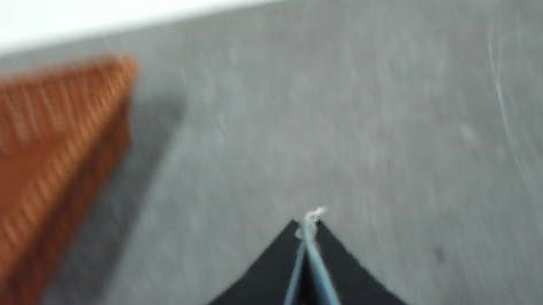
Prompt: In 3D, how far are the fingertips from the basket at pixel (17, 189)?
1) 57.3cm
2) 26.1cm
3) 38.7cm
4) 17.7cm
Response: 3

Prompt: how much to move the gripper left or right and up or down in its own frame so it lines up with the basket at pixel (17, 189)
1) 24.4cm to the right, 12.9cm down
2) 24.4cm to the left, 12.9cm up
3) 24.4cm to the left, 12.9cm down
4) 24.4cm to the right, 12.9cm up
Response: 3

